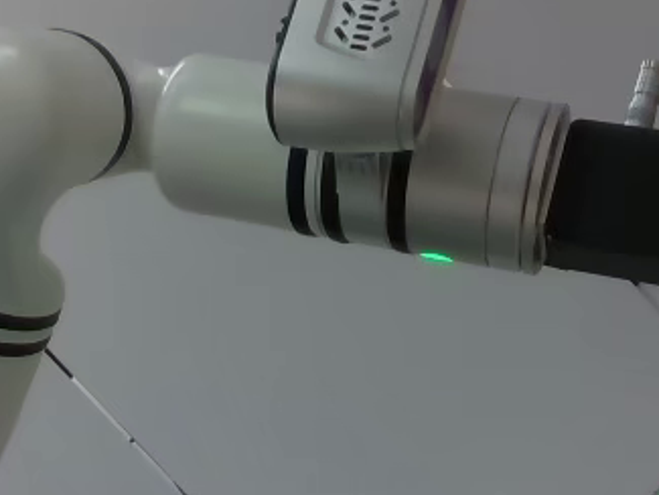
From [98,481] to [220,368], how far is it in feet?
0.43

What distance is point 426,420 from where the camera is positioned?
1.02 metres

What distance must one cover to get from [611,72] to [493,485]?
1.164ft

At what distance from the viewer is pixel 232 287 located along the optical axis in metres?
1.01

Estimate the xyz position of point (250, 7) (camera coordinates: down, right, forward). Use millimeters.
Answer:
(-197, -65, 1026)

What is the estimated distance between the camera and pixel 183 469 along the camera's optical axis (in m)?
0.98

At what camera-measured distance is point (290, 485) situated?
989 millimetres

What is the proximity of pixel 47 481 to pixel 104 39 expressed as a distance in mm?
358

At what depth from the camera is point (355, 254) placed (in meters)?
1.03

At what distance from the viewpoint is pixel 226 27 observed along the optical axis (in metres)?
1.02

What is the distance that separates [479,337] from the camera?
3.392 feet

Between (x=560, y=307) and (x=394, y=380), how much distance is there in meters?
0.16

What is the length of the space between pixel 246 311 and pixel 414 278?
145 millimetres

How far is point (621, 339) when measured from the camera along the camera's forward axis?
1053 millimetres

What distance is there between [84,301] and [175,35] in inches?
9.04

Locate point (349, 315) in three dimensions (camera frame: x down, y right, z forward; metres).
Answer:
(0.057, 0.017, 1.018)

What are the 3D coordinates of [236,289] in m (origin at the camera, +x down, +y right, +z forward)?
(0.034, -0.077, 1.006)

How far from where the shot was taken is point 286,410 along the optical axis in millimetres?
998
